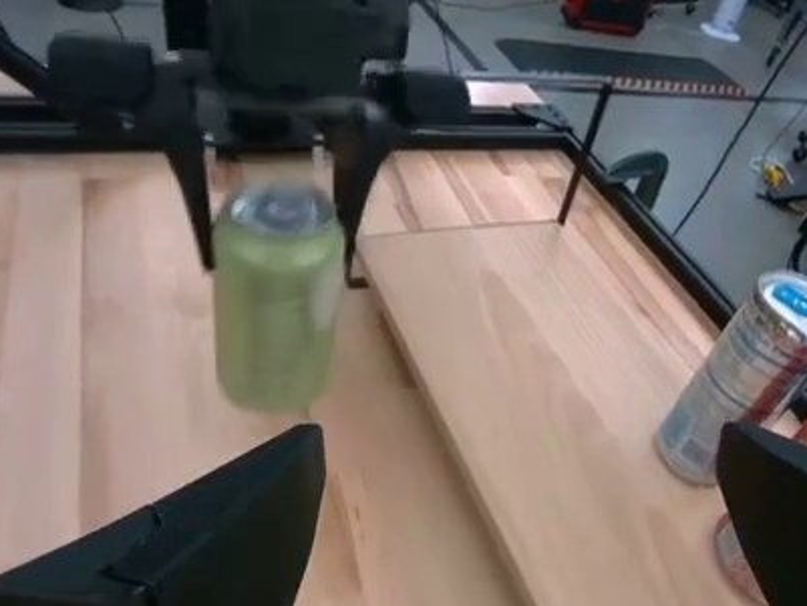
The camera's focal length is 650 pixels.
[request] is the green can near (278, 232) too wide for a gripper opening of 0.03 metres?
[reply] yep
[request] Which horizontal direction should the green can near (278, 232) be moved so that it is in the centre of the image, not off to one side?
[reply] right
